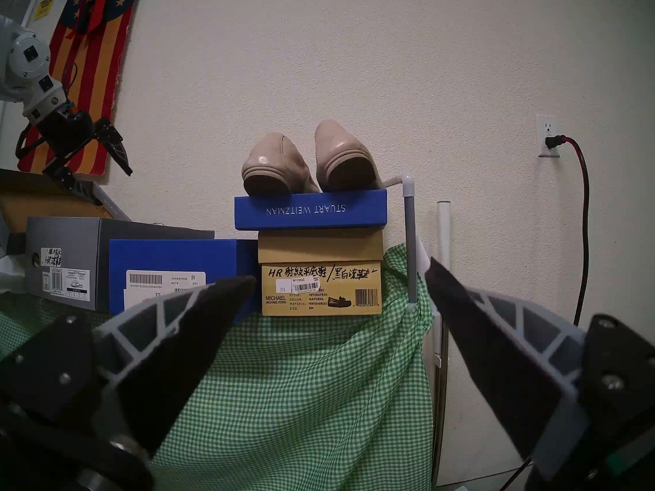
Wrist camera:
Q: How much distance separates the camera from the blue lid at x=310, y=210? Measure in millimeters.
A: 297 millimeters
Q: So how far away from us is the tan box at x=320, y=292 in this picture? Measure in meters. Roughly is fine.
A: 0.32 meters
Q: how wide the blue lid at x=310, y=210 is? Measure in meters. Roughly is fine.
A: 0.04 meters
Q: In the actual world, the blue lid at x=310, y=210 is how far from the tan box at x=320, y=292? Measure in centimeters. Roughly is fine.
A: 10 centimeters
